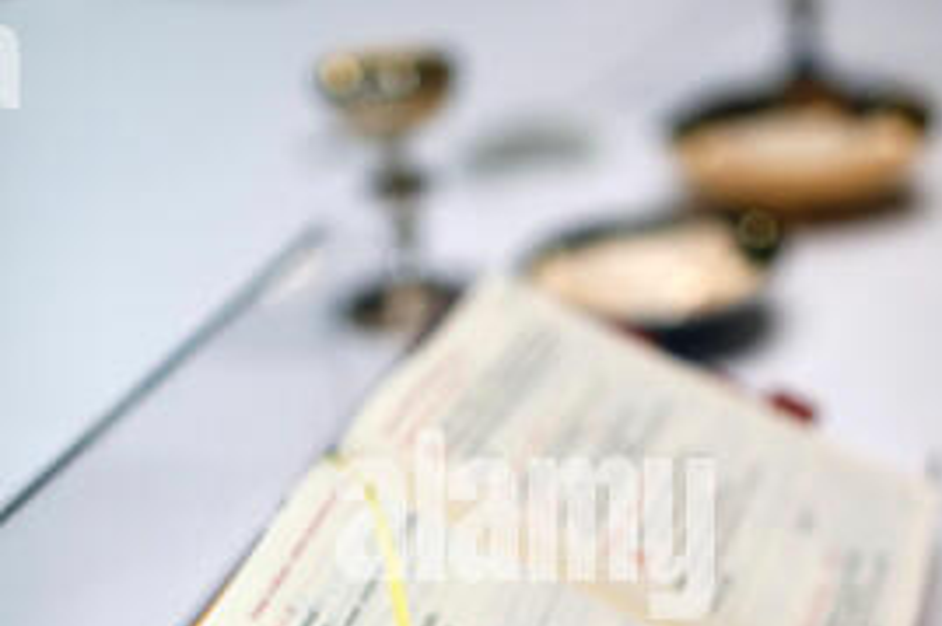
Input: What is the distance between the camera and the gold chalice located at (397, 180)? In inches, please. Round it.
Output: 47in
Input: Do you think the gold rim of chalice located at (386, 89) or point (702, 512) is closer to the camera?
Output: point (702, 512)
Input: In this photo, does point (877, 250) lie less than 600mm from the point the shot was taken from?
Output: no
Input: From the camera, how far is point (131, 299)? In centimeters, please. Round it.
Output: 125cm
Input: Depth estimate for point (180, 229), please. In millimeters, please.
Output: 1331mm
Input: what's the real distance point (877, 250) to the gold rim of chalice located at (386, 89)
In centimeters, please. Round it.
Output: 27cm
